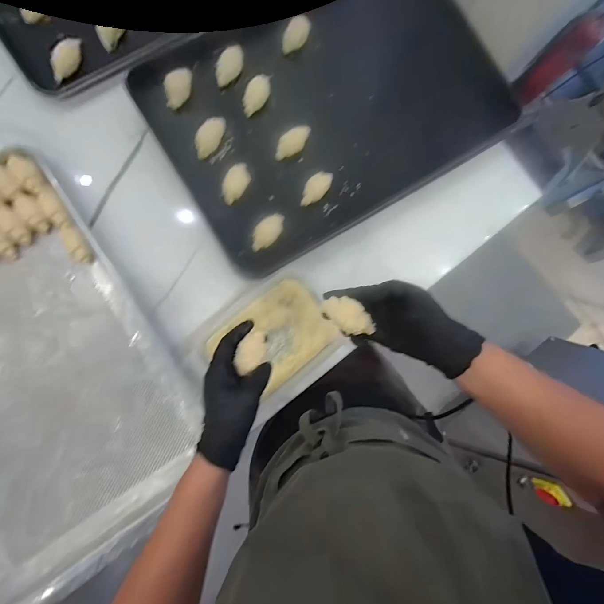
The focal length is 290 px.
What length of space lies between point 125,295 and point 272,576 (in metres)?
0.417

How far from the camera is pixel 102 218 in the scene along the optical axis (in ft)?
1.550

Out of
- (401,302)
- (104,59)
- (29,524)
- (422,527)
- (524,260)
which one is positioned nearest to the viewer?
(422,527)

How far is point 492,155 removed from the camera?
21.95 inches

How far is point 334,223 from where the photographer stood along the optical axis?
509 mm

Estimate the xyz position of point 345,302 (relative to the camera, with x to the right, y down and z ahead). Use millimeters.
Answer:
(54, 0, 361)

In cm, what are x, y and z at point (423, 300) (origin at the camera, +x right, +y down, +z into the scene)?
(13.3, -0.1, 32.3)

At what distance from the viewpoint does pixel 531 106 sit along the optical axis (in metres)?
1.482

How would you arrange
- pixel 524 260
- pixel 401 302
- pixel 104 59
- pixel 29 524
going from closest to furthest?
pixel 401 302 → pixel 29 524 → pixel 104 59 → pixel 524 260

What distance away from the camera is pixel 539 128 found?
1437 millimetres

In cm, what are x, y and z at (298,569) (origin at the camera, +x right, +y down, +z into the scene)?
(-0.3, 20.7, 22.8)

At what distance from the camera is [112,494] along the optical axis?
0.453m

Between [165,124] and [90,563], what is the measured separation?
67.1 cm

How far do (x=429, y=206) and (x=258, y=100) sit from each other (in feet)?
1.183

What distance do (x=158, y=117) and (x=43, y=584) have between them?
28.24 inches

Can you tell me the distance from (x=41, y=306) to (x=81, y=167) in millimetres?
240

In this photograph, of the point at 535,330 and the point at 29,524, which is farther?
the point at 535,330

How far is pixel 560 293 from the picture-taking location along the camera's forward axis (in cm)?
147.4

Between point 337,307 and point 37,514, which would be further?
point 37,514

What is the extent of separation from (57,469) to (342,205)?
62.4 centimetres

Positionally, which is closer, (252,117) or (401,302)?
(401,302)

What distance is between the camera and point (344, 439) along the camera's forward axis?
1.256ft

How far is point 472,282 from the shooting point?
4.673 feet
